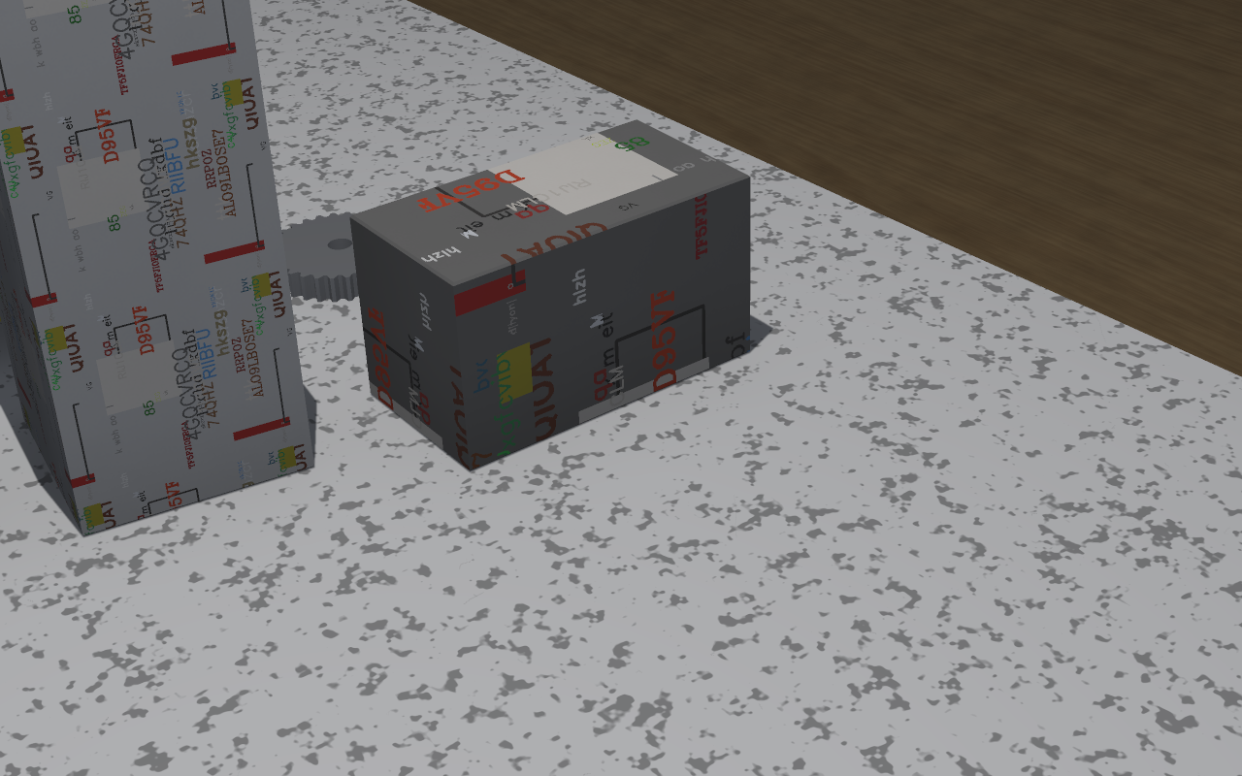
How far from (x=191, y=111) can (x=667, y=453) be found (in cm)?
18.4

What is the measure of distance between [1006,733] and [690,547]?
0.12 m

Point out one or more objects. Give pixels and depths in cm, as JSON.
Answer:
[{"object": "box", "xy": [553, 288], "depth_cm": 60.0}]

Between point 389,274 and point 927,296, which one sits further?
point 927,296

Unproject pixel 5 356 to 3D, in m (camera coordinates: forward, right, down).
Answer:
(0.683, -0.219, -0.011)

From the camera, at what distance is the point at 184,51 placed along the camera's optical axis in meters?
0.53

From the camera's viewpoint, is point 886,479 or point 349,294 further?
point 349,294

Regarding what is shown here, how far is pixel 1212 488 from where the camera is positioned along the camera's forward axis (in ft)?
1.93

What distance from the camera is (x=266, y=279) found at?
22.69 inches

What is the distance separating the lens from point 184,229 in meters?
0.56

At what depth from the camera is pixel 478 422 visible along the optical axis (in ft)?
1.98

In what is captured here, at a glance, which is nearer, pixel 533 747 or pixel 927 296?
pixel 533 747

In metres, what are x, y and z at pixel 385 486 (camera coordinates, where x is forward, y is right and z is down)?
(0.605, -0.074, 0.031)

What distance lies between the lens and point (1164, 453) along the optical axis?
0.61 m

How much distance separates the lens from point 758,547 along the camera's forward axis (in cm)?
57.1

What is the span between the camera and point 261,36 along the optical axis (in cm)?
94.5

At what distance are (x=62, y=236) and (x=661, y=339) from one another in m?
0.20

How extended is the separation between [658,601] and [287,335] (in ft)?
0.47
